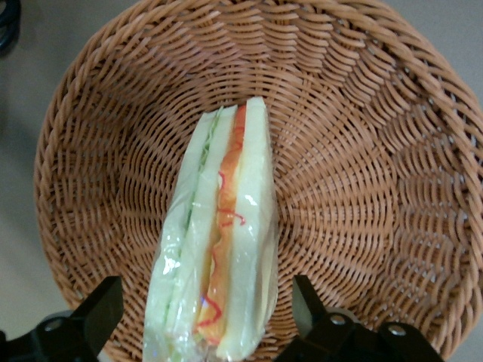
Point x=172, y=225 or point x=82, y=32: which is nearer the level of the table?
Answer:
point x=82, y=32
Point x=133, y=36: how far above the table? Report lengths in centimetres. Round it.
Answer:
5 cm
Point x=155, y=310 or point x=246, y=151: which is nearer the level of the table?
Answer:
point x=246, y=151
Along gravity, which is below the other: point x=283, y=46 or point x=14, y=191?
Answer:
point x=14, y=191
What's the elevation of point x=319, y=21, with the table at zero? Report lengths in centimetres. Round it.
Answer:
5 cm
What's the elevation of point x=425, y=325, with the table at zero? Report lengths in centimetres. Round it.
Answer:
5 cm
